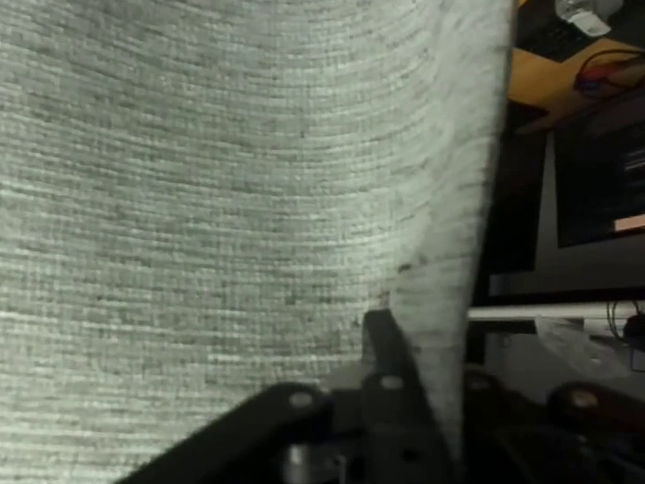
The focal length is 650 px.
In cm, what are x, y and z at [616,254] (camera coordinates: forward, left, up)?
(156.4, -67.3, -3.0)

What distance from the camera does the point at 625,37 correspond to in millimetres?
1553

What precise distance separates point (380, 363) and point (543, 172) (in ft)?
5.588

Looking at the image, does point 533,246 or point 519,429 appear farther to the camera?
point 533,246

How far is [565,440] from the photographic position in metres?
0.103

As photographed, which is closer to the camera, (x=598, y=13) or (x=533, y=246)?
(x=598, y=13)

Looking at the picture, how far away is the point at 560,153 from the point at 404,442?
5.562 feet

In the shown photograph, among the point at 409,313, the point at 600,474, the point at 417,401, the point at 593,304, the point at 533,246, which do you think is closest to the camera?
the point at 600,474

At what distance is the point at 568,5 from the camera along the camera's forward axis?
1071 mm

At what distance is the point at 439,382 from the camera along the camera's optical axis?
0.431 feet

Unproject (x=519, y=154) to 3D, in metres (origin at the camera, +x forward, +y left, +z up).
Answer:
(1.834, -0.530, 0.237)

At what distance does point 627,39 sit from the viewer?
61.42 inches

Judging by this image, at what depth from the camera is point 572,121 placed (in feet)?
5.444

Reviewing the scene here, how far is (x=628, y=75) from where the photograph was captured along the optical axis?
1718 mm

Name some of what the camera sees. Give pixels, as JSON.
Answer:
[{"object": "pale-grey curtain", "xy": [99, 215]}]

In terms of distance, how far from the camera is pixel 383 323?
158 millimetres

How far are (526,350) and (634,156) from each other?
817 millimetres

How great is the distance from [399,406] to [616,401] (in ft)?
0.128
